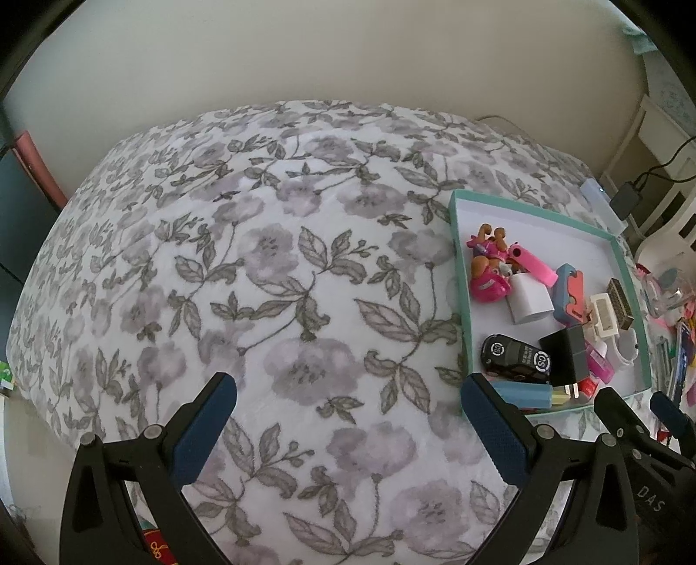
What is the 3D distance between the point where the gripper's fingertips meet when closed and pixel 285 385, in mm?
101

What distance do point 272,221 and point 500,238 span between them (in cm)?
24.2

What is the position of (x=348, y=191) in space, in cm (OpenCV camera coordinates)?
(0.2, -12.8, 30.3)

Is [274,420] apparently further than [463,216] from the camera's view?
No

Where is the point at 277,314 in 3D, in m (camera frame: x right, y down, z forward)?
(-0.063, 0.014, 0.238)

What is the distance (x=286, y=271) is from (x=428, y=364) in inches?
6.24

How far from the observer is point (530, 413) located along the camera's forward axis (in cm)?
17.2

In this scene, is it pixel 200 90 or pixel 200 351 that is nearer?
pixel 200 351

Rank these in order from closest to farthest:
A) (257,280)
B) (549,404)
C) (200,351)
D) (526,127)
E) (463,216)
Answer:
1. (549,404)
2. (200,351)
3. (257,280)
4. (463,216)
5. (526,127)

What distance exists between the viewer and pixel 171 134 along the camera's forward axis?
1.406 ft

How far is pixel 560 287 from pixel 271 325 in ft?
0.997

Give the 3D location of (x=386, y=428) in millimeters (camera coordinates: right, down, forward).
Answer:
(32, 103, 194)

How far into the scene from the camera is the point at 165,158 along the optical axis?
37.9 cm

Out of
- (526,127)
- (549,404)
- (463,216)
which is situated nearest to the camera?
(549,404)

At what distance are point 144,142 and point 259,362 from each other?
2.155 ft

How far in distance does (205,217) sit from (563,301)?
427 millimetres

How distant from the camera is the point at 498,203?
267mm

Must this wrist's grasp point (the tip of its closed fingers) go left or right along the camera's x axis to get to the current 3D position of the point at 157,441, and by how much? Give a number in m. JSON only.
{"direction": "left", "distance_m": 0.057}

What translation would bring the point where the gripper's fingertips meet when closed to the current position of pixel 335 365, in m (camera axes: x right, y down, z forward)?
(-0.009, 0.021, 0.087)

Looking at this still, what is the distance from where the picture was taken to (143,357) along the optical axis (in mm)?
217

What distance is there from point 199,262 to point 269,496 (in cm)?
24.5

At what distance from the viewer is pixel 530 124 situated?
1.268 ft

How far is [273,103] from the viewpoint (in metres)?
0.436

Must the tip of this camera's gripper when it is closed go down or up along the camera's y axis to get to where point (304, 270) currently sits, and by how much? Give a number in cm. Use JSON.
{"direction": "up", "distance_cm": 6.2}

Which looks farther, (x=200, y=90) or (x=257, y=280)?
(x=200, y=90)

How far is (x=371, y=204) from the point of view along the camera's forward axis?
29.4cm

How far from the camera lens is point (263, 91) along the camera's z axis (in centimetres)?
43.3
